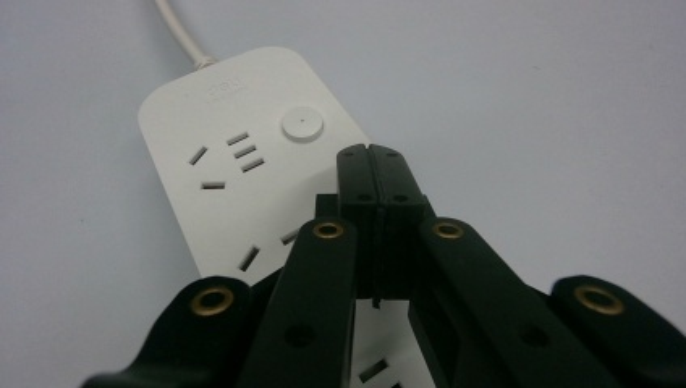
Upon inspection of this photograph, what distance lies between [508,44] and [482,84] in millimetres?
38

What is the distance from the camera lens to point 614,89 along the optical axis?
6.99 inches

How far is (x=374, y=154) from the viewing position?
0.106 m

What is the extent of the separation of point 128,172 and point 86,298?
0.181ft

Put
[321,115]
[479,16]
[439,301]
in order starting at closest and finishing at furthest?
[439,301]
[321,115]
[479,16]

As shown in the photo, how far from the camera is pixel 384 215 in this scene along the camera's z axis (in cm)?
8.2

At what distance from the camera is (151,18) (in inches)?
8.23

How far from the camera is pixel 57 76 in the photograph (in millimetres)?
186

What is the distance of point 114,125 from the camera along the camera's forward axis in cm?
16.8

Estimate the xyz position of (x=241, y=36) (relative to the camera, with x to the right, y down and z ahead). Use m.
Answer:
(-0.058, -0.090, 0.200)

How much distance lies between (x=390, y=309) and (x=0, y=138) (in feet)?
0.654

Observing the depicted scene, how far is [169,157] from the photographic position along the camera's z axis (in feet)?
0.392

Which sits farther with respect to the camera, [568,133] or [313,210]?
[568,133]

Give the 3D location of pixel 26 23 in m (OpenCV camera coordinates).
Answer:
(-0.189, -0.102, 0.209)

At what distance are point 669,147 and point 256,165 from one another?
0.601 feet

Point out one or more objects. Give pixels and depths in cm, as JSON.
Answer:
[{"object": "white power strip", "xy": [235, 186], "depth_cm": 11.3}]

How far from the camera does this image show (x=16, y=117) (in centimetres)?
17.2
